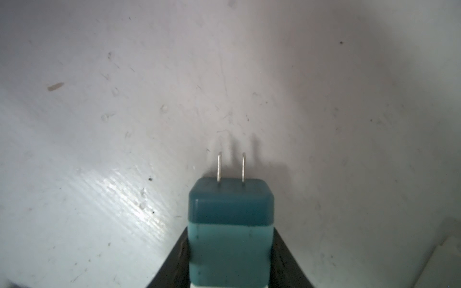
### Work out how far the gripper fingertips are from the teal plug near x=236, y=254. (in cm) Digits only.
2

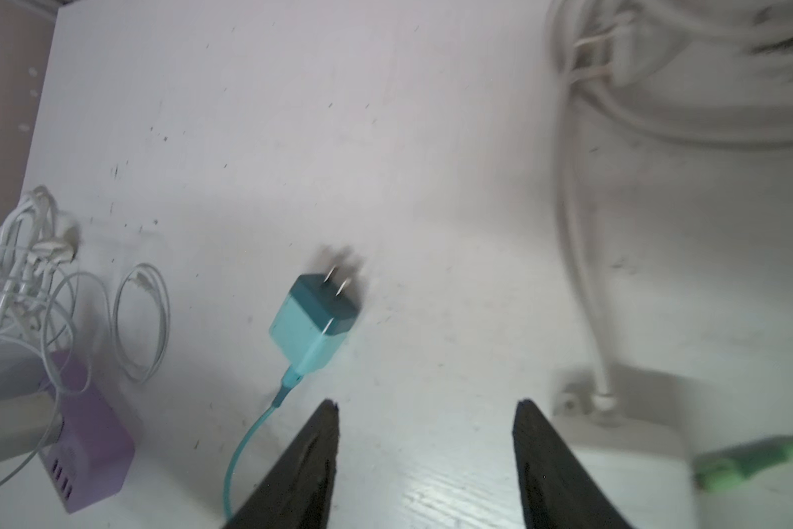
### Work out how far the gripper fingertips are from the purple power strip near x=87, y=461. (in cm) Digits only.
35

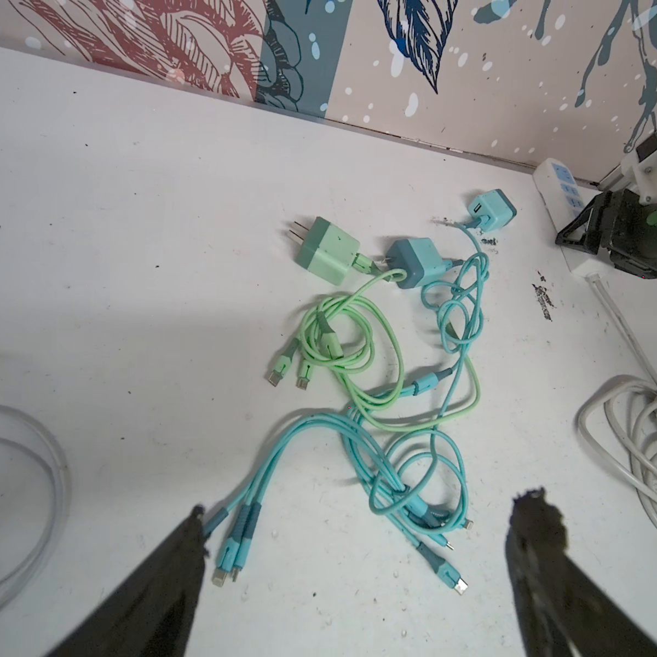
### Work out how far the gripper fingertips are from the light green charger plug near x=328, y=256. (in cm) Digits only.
24

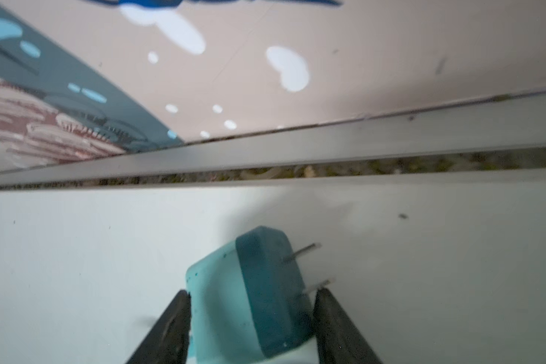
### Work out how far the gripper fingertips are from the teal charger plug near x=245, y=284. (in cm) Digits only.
1

